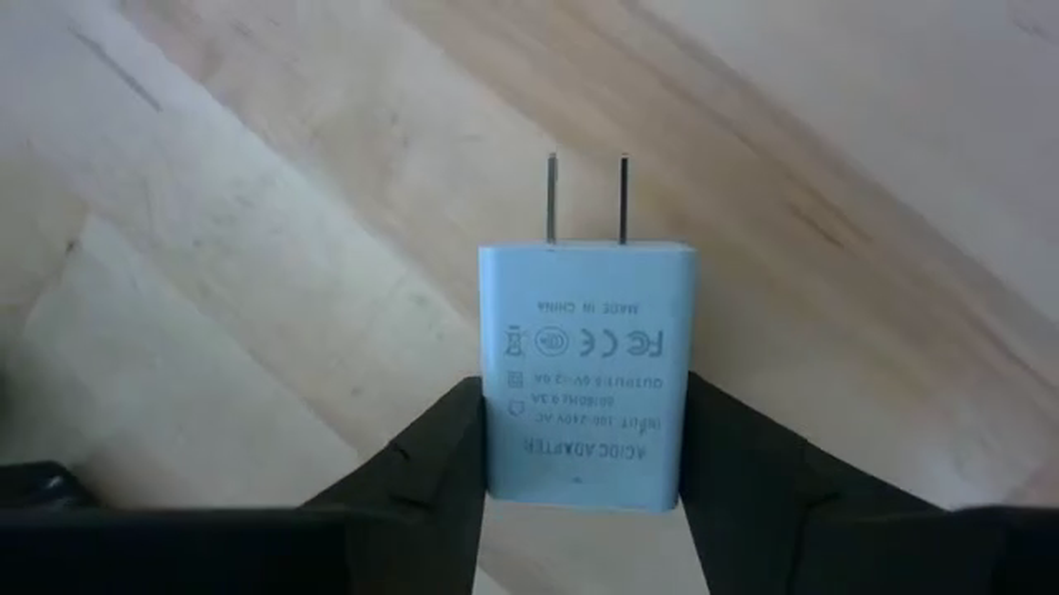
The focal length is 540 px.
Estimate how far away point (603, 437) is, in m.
0.093
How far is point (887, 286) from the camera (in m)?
0.109
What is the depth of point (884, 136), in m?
0.107
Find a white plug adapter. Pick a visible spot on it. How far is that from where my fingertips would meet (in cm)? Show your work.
Where the fingertips would meet: at (584, 396), depth ≈ 11.0 cm
White plug adapter: at (586, 299), depth ≈ 9.0 cm
Ahead = object depth − fingertip depth = 9.0 − 11.0 = -2.0 cm
Right of the fingertips ≈ -0.1 cm
Down from the fingertips ≈ -1.9 cm
Distance = √(ahead² + right² + down²) = √((-2.0)² + (-0.1)² + (-1.9)²) = 2.8 cm
